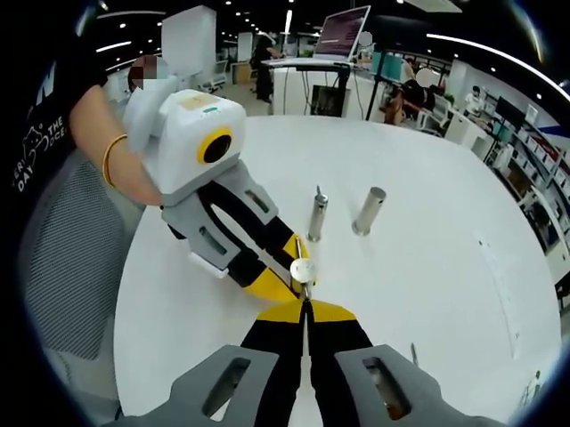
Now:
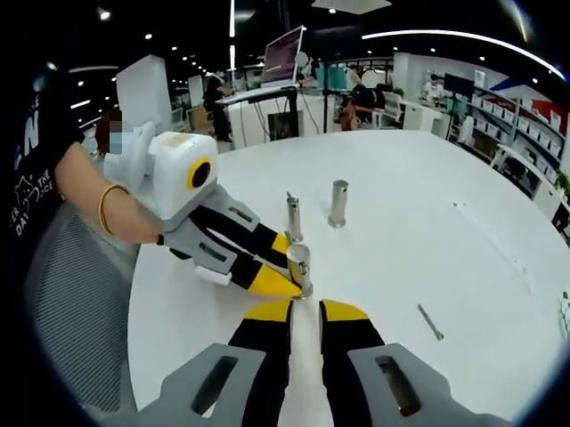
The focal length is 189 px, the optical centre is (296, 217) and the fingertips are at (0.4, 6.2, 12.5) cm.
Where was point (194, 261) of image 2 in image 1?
[190, 245]
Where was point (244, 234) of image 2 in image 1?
[256, 225]
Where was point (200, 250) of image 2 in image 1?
[200, 235]
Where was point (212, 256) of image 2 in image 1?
[211, 246]
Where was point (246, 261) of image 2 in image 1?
[249, 259]
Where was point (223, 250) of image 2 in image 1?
[226, 241]
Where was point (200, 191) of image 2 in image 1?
[214, 166]
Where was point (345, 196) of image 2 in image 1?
[378, 207]
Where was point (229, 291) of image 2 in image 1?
[226, 284]
